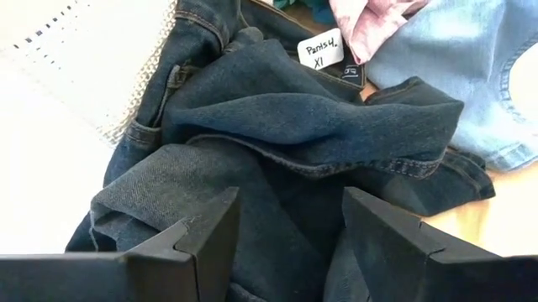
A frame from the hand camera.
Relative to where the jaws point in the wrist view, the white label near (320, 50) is 6 cm up.
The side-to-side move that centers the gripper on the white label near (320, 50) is 4 cm right.
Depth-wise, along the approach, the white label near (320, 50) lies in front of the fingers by 21 cm.
